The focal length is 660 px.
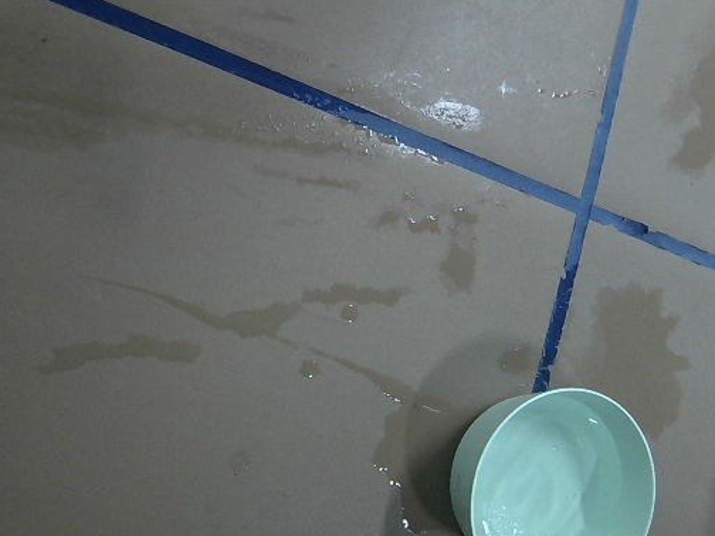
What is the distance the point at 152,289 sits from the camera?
32.5cm

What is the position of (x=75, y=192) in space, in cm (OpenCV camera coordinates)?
(-13.5, -3.6, 31.5)

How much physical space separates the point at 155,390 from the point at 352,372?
10.5 cm

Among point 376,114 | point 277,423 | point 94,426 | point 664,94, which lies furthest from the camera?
point 664,94

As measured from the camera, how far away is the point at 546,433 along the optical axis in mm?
392

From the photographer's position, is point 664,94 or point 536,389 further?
point 664,94

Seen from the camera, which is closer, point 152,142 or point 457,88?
point 152,142

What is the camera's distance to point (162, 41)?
13.08 inches

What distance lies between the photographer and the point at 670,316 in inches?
17.33

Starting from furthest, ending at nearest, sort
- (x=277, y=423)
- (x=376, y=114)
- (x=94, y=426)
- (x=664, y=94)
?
(x=664, y=94), (x=376, y=114), (x=277, y=423), (x=94, y=426)

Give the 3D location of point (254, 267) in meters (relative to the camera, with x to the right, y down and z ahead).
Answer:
(-0.054, 0.000, 0.344)

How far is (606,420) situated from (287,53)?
0.273 meters

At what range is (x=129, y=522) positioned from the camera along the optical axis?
12.46 inches

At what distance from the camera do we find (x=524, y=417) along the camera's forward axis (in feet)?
1.268

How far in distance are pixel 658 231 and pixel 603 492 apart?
17.2 cm

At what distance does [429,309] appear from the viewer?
379 mm

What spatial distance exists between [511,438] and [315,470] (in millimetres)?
118

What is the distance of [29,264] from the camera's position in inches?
12.06

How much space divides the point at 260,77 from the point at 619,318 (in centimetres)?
26.6

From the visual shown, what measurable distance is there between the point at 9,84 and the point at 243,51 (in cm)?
11.4

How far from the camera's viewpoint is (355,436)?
360mm

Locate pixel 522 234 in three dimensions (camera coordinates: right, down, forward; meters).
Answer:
(0.100, -0.020, 0.403)

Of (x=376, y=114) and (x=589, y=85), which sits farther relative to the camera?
(x=589, y=85)
